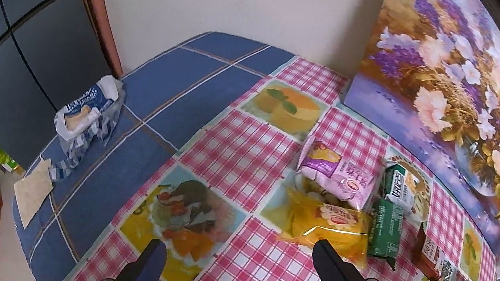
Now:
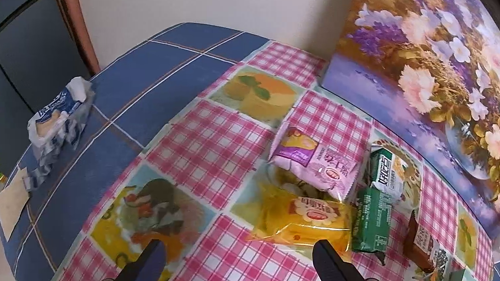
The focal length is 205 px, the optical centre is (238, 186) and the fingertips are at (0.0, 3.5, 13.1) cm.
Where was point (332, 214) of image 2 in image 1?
[352, 220]
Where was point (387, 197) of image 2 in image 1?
[400, 208]
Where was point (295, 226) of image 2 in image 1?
[320, 229]
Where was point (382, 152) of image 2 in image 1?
[397, 168]
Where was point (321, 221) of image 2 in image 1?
[342, 225]
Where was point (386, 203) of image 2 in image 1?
[398, 214]
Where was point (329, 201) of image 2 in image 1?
[349, 209]
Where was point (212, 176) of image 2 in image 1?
[244, 181]
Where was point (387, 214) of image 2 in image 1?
[399, 224]
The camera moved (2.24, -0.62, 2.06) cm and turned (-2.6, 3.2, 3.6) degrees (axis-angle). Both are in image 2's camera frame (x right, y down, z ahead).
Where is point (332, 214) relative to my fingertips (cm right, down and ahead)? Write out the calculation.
Same point in image 1: (352, 220)
Lens distortion: too large to triangulate
Estimated depth: about 17.3 cm
Right of the camera: about 8.7 cm
Down from the camera: about 2.5 cm
From the fingertips = (right, down, depth) - fingertips = (8.7, 2.5, 17.3) - (0.0, 3.5, 13.1) = (8.7, -1.0, 4.2) cm
Between the fingers? no
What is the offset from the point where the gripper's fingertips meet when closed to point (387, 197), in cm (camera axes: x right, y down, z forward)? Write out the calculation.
Same point in image 1: (400, 208)
Lens distortion: too large to triangulate
Estimated depth: about 19.5 cm
Right of the camera: about 17.8 cm
Down from the camera: about 1.2 cm
From the fingertips = (right, down, depth) - fingertips = (17.8, 1.2, 19.5) - (0.0, 3.5, 13.1) = (17.8, -2.3, 6.4) cm
Between the fingers? no
